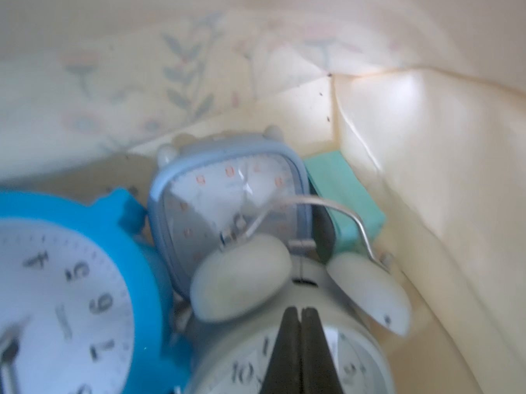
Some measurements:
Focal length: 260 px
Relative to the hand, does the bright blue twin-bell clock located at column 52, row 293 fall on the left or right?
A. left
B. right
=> A
